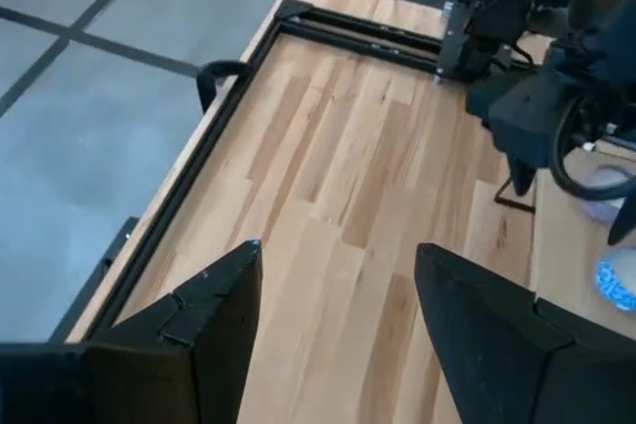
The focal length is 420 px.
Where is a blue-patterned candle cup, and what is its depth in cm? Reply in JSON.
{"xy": [632, 271], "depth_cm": 39.7}
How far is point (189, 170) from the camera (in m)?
0.634
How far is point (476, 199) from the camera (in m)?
0.639
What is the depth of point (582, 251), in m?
0.438
